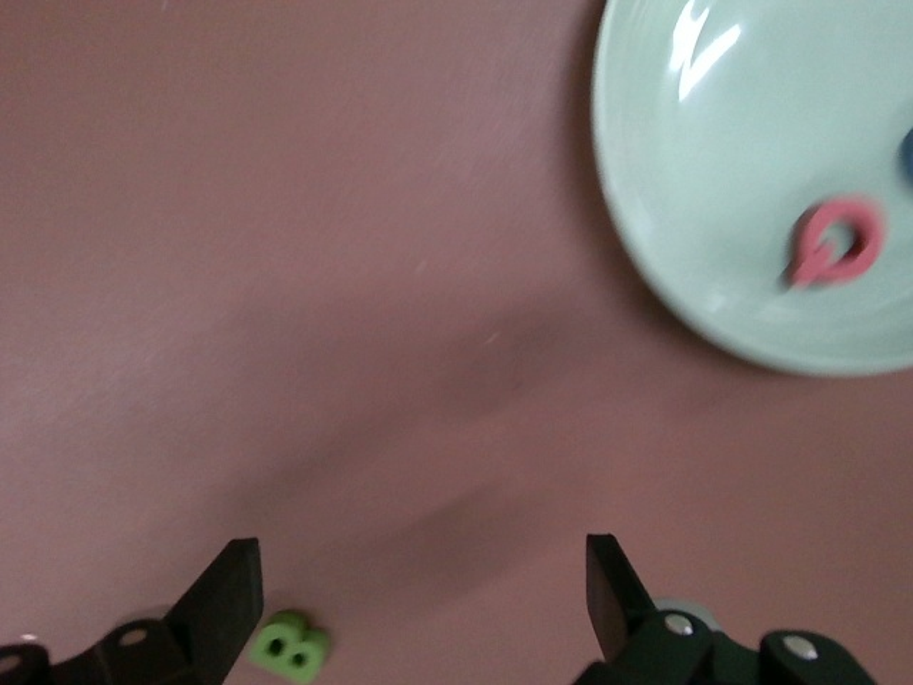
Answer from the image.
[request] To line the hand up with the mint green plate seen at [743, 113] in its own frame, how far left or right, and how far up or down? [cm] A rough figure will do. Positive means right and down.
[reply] (+12, -14)
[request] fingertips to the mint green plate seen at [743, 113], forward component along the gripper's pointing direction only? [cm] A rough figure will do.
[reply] 6
